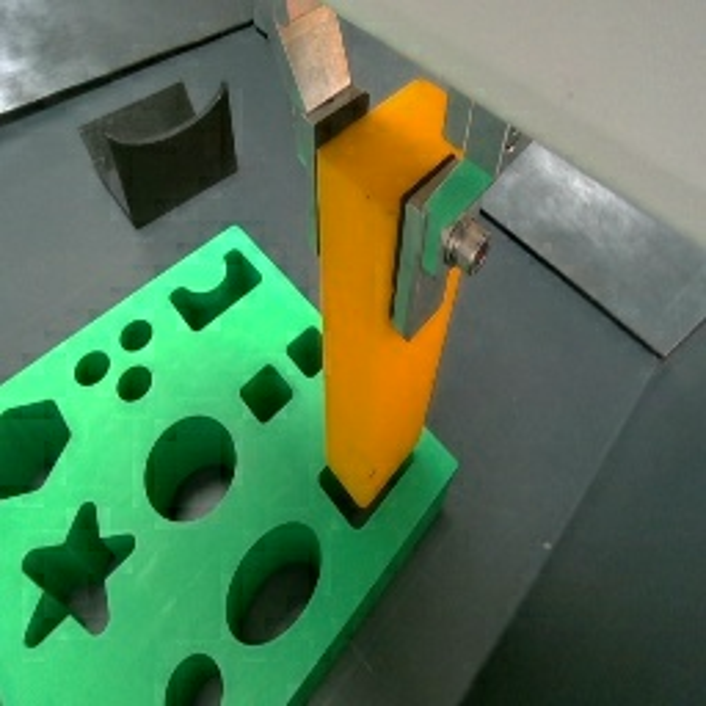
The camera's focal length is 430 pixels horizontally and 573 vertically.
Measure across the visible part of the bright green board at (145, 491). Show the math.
True span ≈ 23.4 cm
Edge pixels: (29, 366), (316, 676)
Apparent span = sqrt((316 - 29)^2 + (676 - 366)^2) = 422 px
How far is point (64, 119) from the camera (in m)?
0.511
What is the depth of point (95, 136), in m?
0.446
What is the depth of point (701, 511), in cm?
20.1
